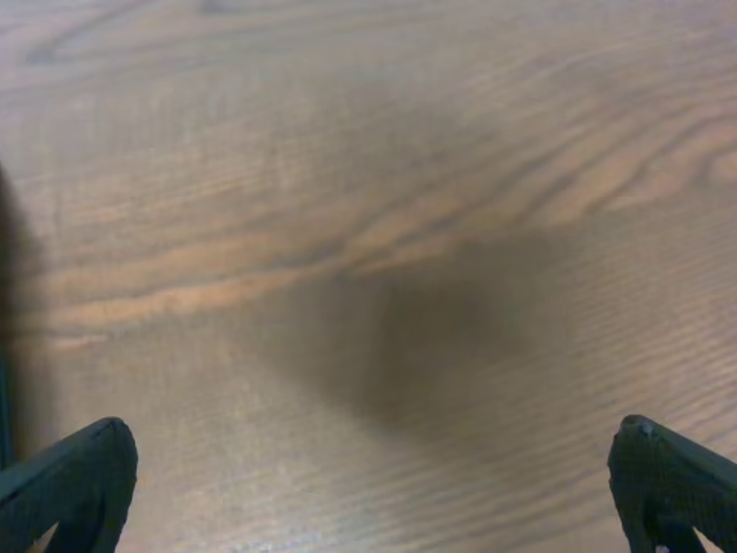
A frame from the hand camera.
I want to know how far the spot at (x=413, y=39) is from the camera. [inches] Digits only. 14.2
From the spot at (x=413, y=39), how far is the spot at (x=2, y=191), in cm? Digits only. 29.9
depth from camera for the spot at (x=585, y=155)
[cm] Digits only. 30.9
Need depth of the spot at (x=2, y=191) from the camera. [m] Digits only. 0.319
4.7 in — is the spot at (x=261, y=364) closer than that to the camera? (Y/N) N
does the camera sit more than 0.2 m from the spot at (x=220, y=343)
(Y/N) Y
